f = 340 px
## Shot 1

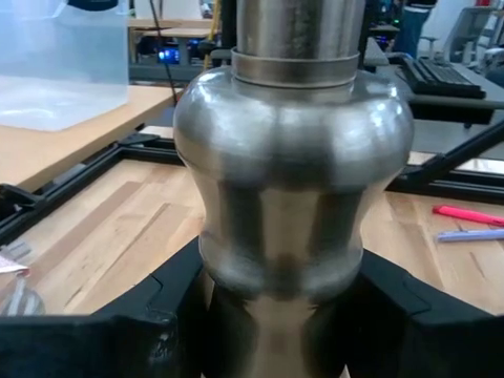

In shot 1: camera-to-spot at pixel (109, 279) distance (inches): 14
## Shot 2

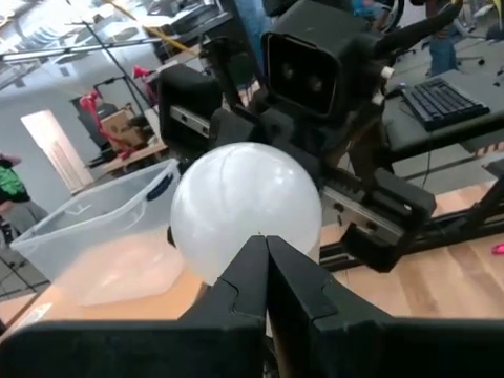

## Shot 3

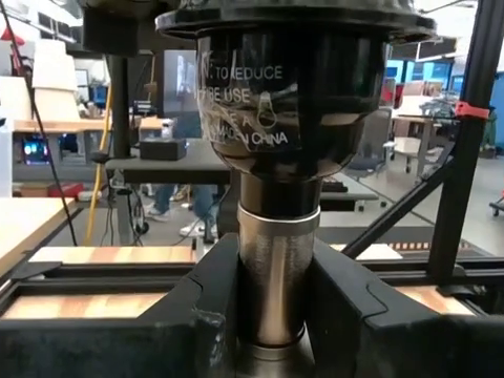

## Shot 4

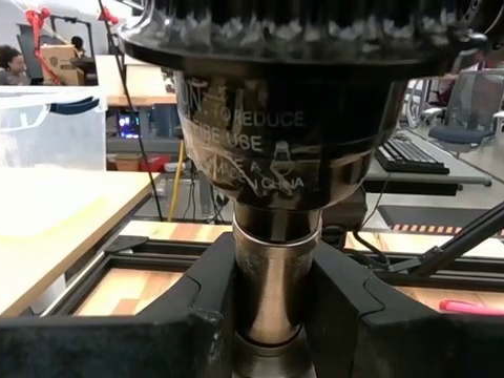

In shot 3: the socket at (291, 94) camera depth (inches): 3
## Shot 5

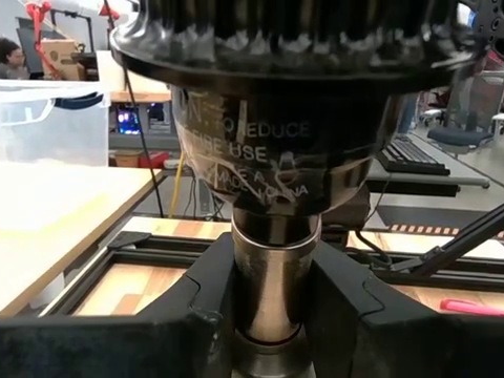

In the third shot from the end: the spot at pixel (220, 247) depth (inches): 4
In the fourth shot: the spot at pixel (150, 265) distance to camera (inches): 19
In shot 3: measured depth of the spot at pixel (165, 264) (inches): 23
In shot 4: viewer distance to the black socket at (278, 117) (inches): 2
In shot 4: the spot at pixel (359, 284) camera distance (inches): 3
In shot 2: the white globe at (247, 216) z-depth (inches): 5
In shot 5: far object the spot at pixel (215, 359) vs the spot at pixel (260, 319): spot at pixel (260, 319)
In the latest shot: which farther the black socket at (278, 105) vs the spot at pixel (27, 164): spot at pixel (27, 164)
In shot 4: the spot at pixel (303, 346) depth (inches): 4
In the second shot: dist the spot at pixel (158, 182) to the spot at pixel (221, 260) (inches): 31
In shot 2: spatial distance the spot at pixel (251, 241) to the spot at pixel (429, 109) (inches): 46
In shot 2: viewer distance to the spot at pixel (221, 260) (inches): 5
